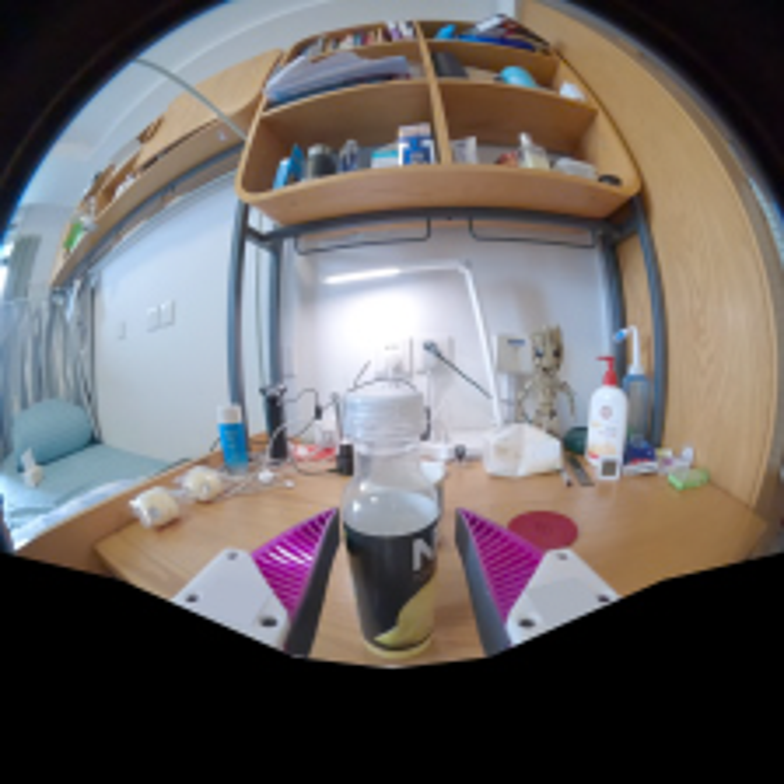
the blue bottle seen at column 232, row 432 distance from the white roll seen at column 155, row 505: 22.0 centimetres
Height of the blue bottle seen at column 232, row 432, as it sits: 12.7 centimetres
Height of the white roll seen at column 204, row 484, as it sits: 4.8 centimetres
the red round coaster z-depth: 29.7 centimetres
